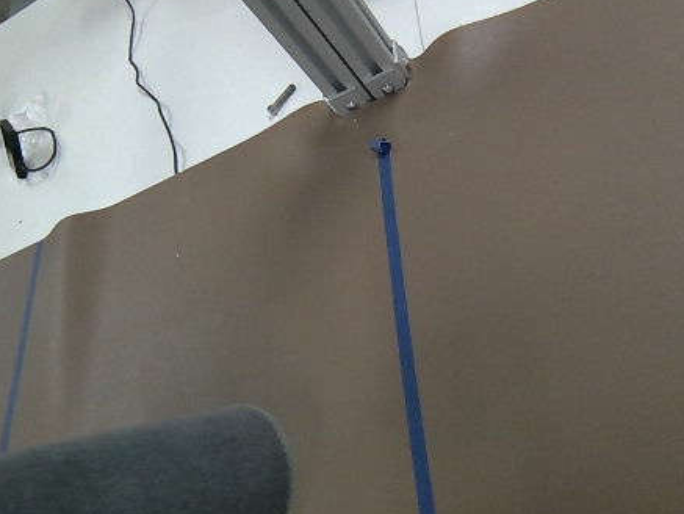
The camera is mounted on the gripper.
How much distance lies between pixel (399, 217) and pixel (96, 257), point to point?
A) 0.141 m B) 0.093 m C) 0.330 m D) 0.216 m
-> C)
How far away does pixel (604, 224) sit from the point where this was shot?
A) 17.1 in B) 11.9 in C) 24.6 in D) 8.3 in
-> A)
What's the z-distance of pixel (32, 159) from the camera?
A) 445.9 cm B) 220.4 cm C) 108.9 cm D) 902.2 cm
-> C)
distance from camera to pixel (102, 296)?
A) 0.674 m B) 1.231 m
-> A)
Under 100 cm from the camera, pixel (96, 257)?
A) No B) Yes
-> B)
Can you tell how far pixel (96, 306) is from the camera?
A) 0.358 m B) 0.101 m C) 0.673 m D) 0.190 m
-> C)
